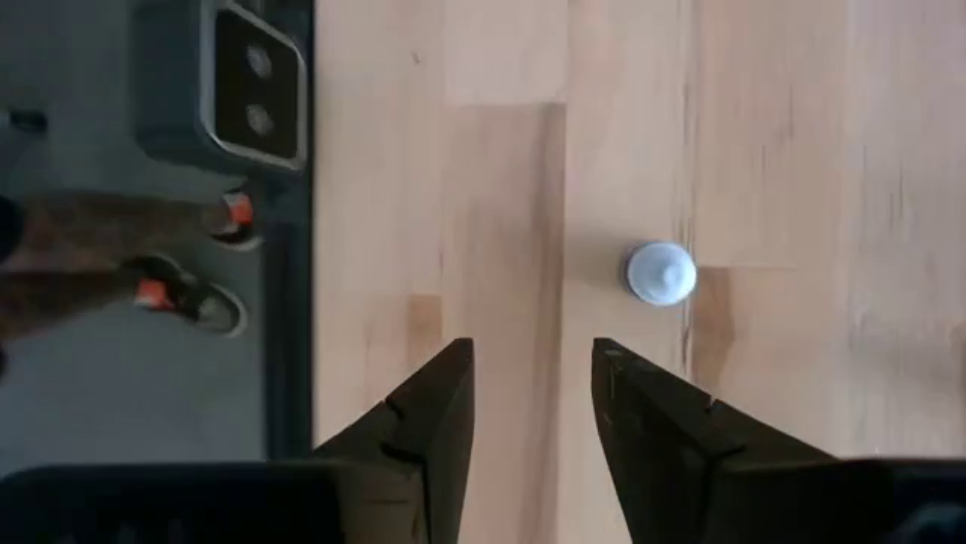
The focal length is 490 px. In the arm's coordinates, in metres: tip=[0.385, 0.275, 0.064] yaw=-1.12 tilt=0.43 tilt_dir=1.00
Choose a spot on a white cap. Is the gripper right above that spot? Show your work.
White cap: pixel (661, 271)
Where the gripper would land: (561, 326)
Error right in the picture ≈ 0.031 m
Error up in the picture ≈ 0.020 m
Picture right, in the arm's axes = (cos(yaw), sin(yaw)) = (cos(-1.12), sin(-1.12)) = (0.436, -0.900)
Picture up, in the arm's axes = (-sin(yaw), cos(yaw)) = (0.900, 0.436)
Move = error right × picture right + error up × picture up = 0.031 × (0.436, -0.900) + 0.020 × (0.900, 0.436) = (0.032, -0.019) m
Goal = tip + move = (0.385, 0.275) + (0.032, -0.019) = (0.417, 0.256) m
Length of the move = √(0.032² + (-0.019)²) = 0.037 m
Lined up (within 0.02 m)? 0.037 ≥ 0.02, so no
